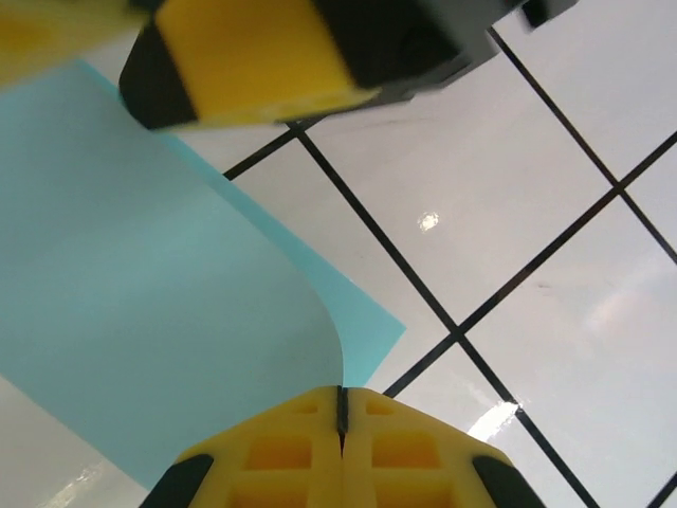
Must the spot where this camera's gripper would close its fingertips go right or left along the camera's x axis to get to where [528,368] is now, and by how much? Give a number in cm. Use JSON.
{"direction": "right", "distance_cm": 7.4}

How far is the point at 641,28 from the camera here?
19.8 centimetres

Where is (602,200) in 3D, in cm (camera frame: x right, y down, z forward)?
(11.5, -2.4, 18.0)

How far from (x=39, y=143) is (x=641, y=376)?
248mm

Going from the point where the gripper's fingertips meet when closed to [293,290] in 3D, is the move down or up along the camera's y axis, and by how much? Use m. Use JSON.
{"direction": "up", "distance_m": 0.022}

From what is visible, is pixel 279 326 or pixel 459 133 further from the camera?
pixel 459 133

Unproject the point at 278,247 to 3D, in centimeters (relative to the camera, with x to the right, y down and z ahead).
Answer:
(-2.1, -0.3, 15.5)

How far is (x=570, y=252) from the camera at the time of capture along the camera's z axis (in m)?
0.174

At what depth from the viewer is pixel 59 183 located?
146mm

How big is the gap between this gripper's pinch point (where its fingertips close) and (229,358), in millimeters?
65

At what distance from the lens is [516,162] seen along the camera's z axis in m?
0.176

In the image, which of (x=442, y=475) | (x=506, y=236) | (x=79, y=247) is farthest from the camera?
(x=506, y=236)

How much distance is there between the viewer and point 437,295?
162 millimetres

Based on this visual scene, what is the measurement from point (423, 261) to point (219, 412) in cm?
9.2

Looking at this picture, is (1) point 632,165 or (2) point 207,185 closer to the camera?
(2) point 207,185

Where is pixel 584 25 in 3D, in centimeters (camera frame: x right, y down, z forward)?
(11.6, -10.7, 19.3)

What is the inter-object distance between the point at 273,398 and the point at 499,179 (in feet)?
0.409

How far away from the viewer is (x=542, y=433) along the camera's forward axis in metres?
0.160

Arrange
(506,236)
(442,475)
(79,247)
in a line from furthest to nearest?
(506,236) → (79,247) → (442,475)

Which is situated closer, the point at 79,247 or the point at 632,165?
the point at 79,247

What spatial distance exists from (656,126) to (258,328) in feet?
0.653

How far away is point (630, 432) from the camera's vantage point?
0.165 metres

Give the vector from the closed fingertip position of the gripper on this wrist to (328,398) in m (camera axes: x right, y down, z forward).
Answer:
(-0.003, -0.006, -0.010)

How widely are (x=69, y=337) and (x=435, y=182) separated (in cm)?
14.5

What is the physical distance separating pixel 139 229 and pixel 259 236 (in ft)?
0.139

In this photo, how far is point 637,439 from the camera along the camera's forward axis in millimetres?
165

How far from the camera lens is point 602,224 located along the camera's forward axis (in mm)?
178
